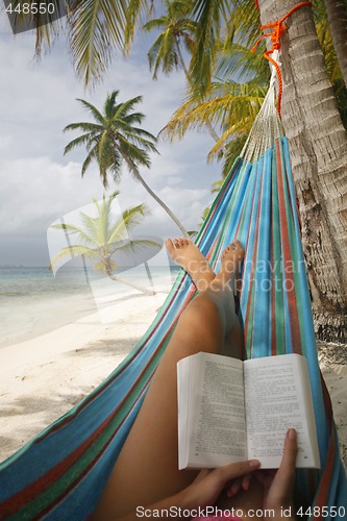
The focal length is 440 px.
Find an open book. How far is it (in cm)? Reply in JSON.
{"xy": [244, 410], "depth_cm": 68.8}
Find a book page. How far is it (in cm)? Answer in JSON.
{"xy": [277, 408], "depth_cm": 66.5}
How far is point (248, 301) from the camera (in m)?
0.976
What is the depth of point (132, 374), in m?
0.937
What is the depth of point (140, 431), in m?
0.682
